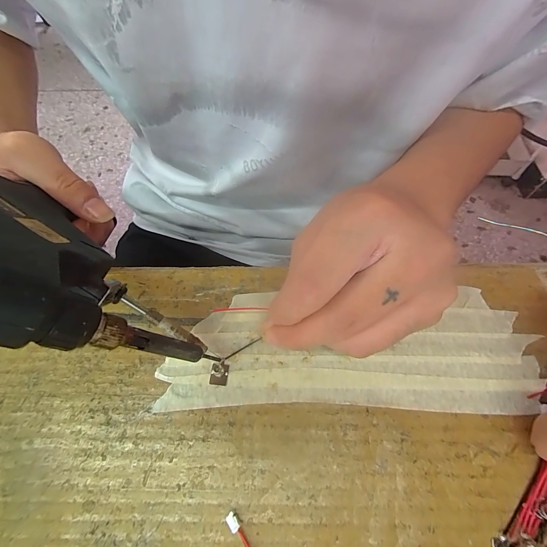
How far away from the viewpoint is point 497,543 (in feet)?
0.409

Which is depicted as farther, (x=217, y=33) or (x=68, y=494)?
(x=217, y=33)

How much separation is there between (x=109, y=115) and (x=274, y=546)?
1824 mm

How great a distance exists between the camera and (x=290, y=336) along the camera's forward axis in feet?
0.468

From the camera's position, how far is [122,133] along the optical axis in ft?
4.673

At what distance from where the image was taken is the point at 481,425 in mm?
145

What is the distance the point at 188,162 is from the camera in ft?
0.985

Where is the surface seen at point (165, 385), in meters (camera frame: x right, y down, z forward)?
(-0.059, 0.061, 0.158)

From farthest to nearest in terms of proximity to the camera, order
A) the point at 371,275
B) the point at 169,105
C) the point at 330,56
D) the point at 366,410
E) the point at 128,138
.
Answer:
the point at 128,138, the point at 169,105, the point at 330,56, the point at 366,410, the point at 371,275

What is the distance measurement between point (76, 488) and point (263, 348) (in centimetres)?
10.9

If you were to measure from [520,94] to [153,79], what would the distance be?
283mm

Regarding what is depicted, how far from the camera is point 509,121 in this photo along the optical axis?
0.251 m

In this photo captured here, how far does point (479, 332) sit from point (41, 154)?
0.270 meters

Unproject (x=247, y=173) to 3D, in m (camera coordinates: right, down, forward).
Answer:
(-0.024, -0.092, 0.264)

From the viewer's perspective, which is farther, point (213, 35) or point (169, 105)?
point (169, 105)

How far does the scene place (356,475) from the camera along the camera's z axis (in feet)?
0.450

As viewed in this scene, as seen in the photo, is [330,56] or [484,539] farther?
[330,56]

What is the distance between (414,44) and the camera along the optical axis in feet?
0.564

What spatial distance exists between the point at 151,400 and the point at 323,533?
0.336ft

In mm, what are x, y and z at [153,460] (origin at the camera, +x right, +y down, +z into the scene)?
(-59, 91, 142)

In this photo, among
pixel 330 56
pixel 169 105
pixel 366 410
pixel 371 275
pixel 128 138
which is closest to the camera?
pixel 371 275

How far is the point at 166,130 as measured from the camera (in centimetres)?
25.6
